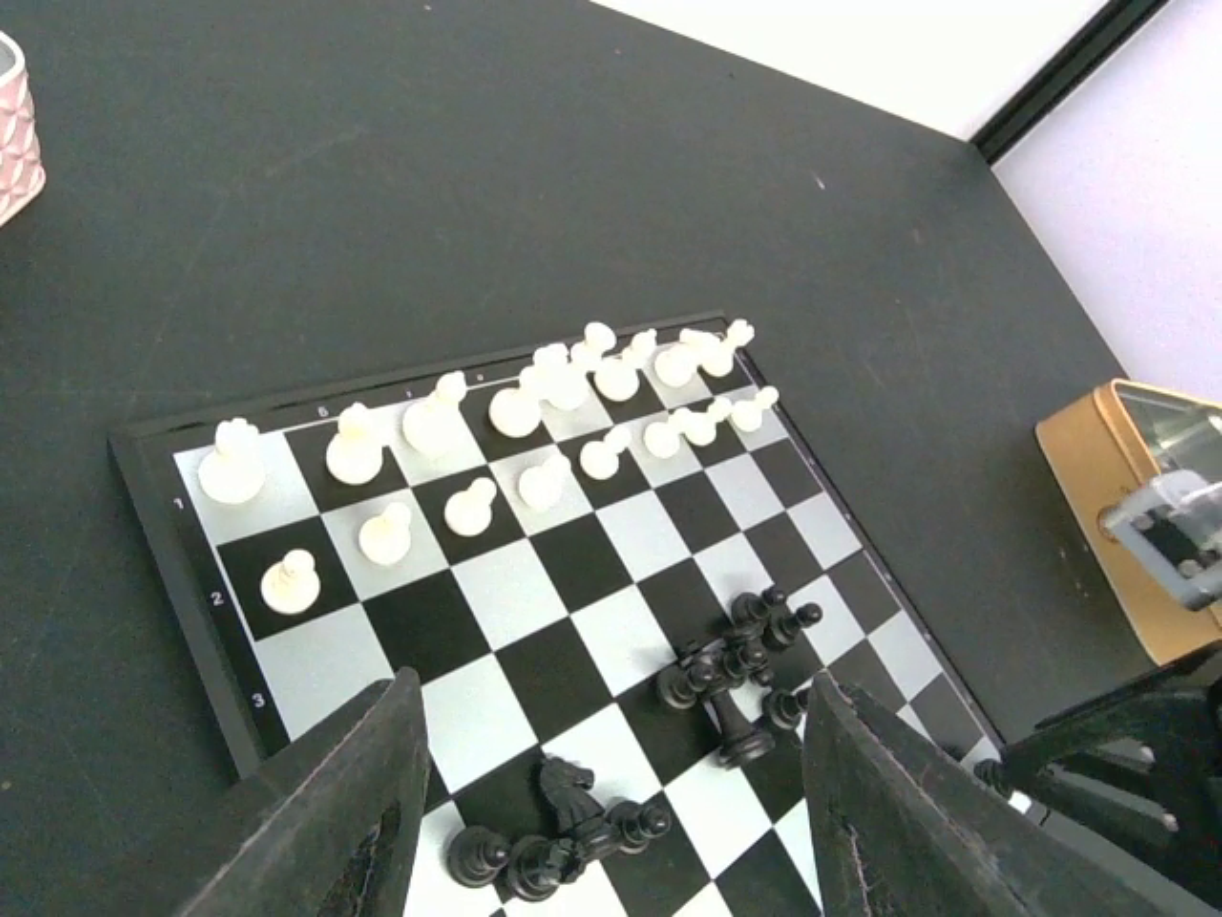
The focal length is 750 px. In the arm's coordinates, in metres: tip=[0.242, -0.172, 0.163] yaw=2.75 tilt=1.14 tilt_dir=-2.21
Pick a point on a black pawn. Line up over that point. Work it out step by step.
Black pawn: pixel (478, 854)
Spot straight below the gripper: (353, 865)
Error right in the picture ≈ 0.026 m
Error up in the picture ≈ 0.001 m
Picture right, in the arm's axes = (cos(yaw), sin(yaw)) = (cos(2.75), sin(2.75)) = (-0.924, 0.382)
Picture up, in the arm's axes = (-sin(yaw), cos(yaw)) = (-0.382, -0.924)
Move = error right · picture right + error up · picture up = 0.026 · (-0.924, 0.382) + 0.001 · (-0.382, -0.924) = (-0.024, 0.009) m
New position = tip + move = (0.242, -0.172) + (-0.024, 0.009) = (0.218, -0.163) m
Distance to move = √((-0.024)² + 0.009²) = 0.026 m
Lined up to begin with (within 0.02 m)? 0.026 ≥ 0.02, so no
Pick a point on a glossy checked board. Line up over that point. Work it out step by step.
Glossy checked board: pixel (537, 625)
Spot straight below the gripper: (353, 865)
Error right in the picture ≈ 0.041 m
Error up in the picture ≈ 0.073 m
Picture right, in the arm's axes = (cos(yaw), sin(yaw)) = (cos(2.75), sin(2.75)) = (-0.924, 0.382)
Picture up, in the arm's axes = (-sin(yaw), cos(yaw)) = (-0.382, -0.924)
Move = error right · picture right + error up · picture up = 0.041 · (-0.924, 0.382) + 0.073 · (-0.382, -0.924) = (-0.066, -0.052) m
New position = tip + move = (0.242, -0.172) + (-0.066, -0.052) = (0.176, -0.224) m
Distance to move = √((-0.066)² + (-0.052)²) = 0.084 m
Lined up to begin with (within 0.02 m)? 0.084 ≥ 0.02, so no
